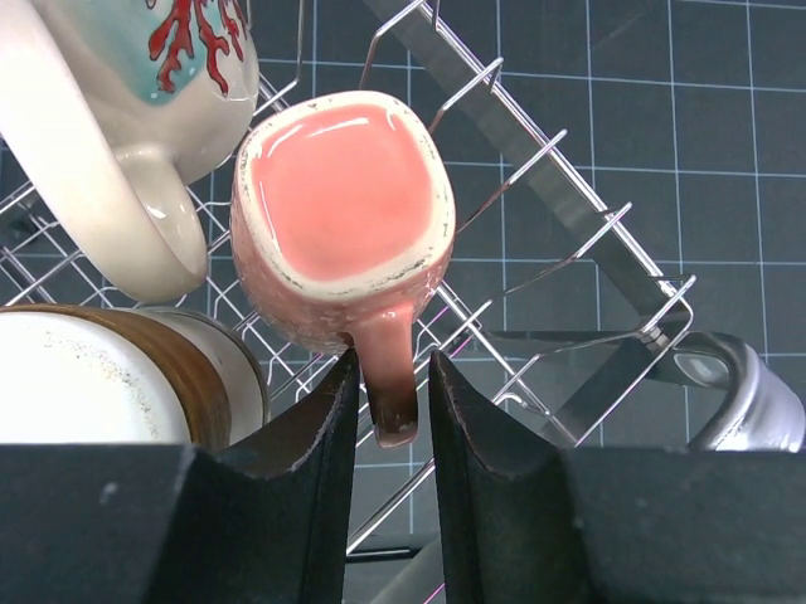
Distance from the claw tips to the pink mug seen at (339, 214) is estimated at 2.4 in.
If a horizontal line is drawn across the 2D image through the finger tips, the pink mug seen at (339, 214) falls above it.
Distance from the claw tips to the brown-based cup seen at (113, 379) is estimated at 3.0 in.
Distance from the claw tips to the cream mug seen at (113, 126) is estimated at 3.9 in.
